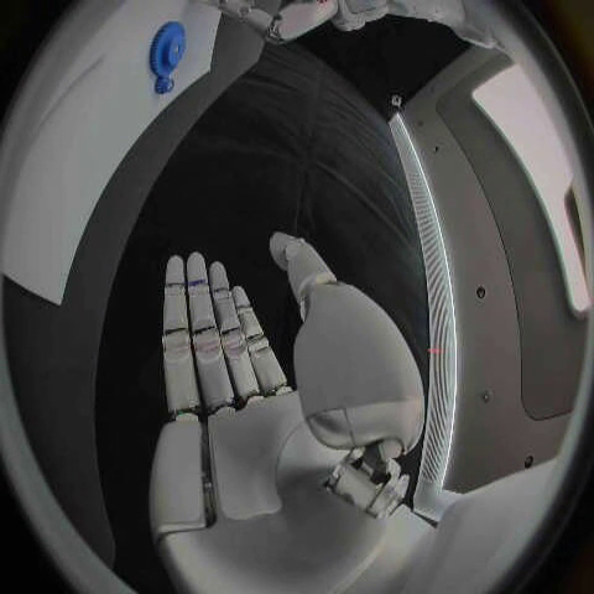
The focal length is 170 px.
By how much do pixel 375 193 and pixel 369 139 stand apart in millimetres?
693

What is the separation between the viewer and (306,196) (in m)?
0.75

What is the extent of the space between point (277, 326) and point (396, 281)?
0.91m

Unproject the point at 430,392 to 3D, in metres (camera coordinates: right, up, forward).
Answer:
(1.167, -0.656, 1.037)

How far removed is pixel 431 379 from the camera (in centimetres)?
106.1

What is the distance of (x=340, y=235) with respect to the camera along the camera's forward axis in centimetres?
82.2

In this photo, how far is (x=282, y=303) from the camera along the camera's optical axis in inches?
24.06

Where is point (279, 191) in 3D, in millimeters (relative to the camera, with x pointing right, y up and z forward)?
(-60, 374, 678)

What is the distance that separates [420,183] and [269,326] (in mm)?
2105

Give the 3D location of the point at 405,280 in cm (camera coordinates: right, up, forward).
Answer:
(85.6, 10.1, 109.4)

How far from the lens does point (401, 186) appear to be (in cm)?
145.3

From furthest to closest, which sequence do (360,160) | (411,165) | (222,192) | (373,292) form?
(411,165) > (360,160) > (373,292) > (222,192)

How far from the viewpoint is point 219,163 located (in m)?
0.55

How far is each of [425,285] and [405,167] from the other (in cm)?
128.8

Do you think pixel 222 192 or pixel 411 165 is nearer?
pixel 222 192

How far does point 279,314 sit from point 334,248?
15.92 inches

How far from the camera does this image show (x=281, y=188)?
0.69 m

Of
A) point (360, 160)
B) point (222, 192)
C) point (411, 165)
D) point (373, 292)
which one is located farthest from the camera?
point (411, 165)

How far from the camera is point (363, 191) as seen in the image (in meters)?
1.02

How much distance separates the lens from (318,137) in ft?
2.92

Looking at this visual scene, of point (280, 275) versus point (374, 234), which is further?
point (374, 234)

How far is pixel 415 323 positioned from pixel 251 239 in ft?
4.14

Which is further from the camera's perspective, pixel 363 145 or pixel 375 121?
pixel 375 121
